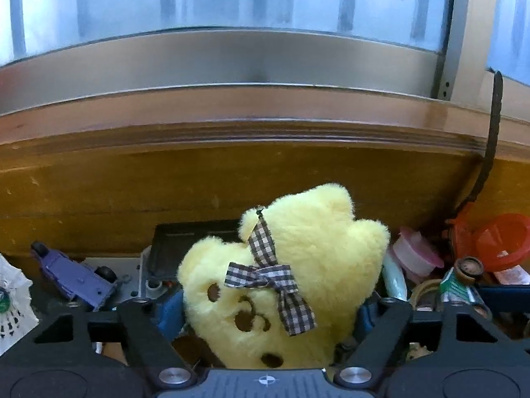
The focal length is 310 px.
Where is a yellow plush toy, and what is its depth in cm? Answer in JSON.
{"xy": [332, 253], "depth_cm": 10.9}
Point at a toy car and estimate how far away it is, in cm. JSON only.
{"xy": [82, 282], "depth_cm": 16.1}
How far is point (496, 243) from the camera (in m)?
0.210
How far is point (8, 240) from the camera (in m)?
0.185
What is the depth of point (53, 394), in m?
0.044
